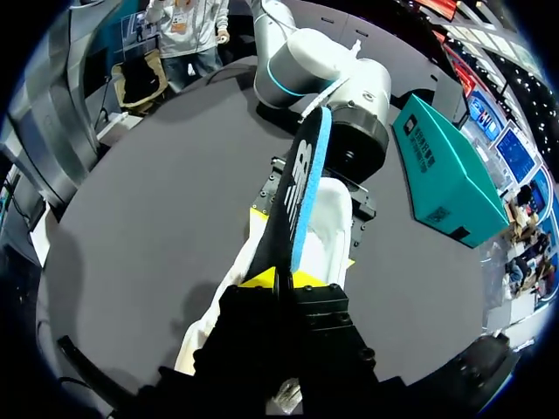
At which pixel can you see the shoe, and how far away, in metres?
(331, 229), 0.148 metres

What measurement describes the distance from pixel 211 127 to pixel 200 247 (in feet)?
0.76

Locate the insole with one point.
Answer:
(301, 184)

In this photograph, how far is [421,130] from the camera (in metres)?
0.33

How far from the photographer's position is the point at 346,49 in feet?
0.74

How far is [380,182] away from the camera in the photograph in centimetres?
32.5

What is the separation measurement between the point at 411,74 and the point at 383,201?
241.6cm

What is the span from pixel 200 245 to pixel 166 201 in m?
0.08

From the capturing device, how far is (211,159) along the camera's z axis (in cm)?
27.3

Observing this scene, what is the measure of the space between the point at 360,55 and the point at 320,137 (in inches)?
95.90

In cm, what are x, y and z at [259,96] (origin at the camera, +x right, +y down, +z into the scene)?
(-4.6, -20.2, 31.5)

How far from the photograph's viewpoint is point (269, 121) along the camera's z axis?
35.6cm

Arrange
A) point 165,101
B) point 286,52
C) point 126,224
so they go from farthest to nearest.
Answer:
point 165,101
point 286,52
point 126,224

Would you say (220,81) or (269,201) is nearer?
(269,201)

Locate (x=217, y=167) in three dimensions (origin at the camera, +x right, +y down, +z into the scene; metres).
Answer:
(-0.100, -0.052, 0.268)

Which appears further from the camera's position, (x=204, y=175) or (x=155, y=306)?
(x=204, y=175)

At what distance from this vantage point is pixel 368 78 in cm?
21.7

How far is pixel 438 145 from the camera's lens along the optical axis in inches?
10.29

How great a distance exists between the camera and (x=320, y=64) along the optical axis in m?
0.21
